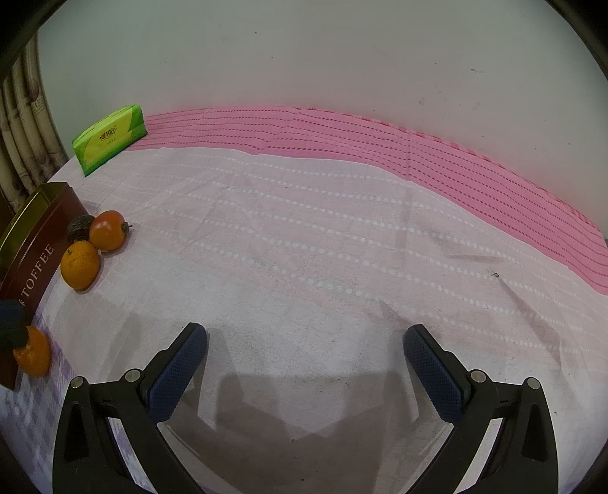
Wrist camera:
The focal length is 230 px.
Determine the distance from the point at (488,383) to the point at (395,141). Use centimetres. About 25.7 cm, straight-line.
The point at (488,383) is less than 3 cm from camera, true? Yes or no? no
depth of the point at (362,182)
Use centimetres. Somewhere near 17.5 cm.
